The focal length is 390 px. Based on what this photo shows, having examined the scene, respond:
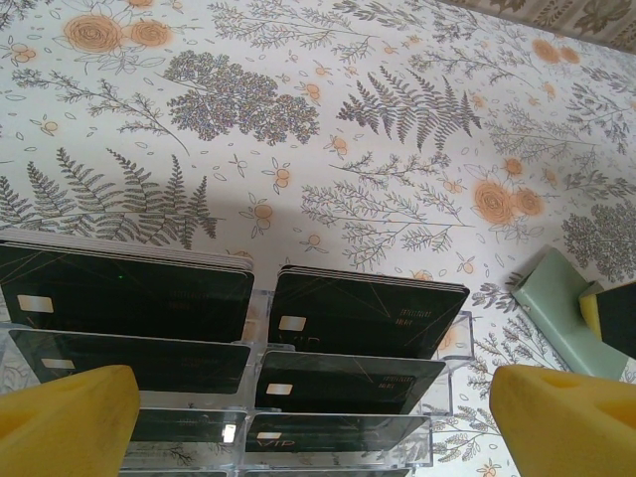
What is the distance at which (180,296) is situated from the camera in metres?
0.149

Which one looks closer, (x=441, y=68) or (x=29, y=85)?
(x=29, y=85)

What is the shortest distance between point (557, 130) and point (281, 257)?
354 millimetres

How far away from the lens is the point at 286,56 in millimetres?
352

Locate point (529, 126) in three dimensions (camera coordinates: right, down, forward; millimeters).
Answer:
(224, -121, 414)

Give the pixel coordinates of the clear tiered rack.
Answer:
[260, 318]

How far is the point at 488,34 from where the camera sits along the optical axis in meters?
0.459

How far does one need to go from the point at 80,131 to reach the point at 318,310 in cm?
22.4

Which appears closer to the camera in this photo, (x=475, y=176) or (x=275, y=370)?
(x=275, y=370)

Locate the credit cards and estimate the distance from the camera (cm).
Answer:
[368, 313], 17.2 cm

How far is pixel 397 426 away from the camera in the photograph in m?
0.194

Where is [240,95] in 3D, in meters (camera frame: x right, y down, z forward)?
(-0.067, -0.119, 0.320)

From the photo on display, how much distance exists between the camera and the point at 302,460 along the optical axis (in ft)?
0.734

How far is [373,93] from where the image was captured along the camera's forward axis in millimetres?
365

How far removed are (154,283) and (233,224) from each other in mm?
134

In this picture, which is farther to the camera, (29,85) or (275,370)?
(29,85)

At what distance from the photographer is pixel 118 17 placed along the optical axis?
12.44 inches

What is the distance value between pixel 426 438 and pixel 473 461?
0.038m

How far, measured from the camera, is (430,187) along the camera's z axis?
34.1cm
